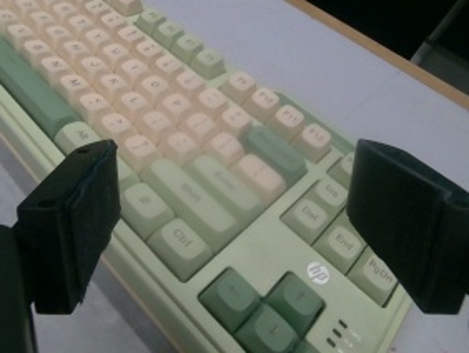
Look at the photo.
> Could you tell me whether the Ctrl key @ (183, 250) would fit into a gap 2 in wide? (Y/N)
Y
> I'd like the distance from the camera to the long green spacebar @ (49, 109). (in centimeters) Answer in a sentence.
From the lens, the long green spacebar @ (49, 109) is about 18.0 cm away.
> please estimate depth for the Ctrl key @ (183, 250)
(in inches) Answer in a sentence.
The Ctrl key @ (183, 250) appears at a camera distance of 5.7 in.
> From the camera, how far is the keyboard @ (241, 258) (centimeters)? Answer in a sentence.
Seen from the camera, the keyboard @ (241, 258) lies at a depth of 15.5 cm.
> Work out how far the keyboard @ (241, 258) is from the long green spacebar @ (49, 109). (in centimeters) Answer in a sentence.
The segment joining the keyboard @ (241, 258) and the long green spacebar @ (49, 109) has a length of 11.8 cm.
